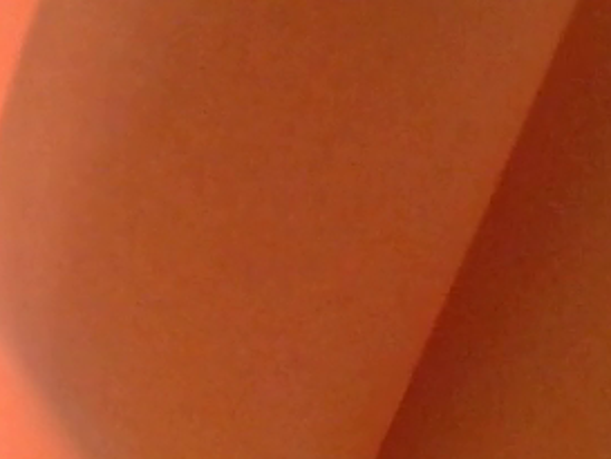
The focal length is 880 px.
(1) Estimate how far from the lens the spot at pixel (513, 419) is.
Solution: about 6.7 centimeters
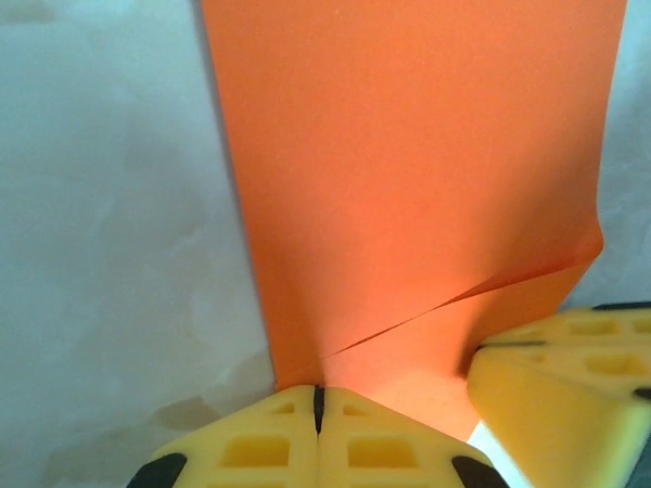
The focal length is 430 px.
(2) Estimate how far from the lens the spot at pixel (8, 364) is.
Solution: about 6.4 centimeters
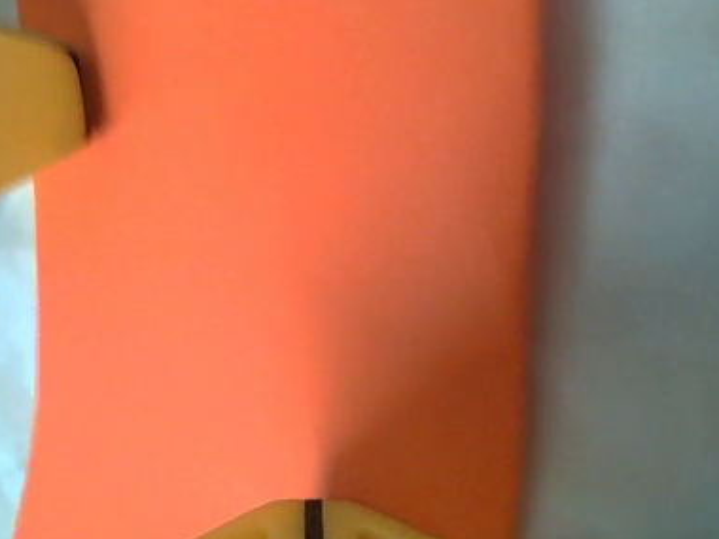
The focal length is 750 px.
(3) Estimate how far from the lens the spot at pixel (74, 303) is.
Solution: about 12.5 centimeters
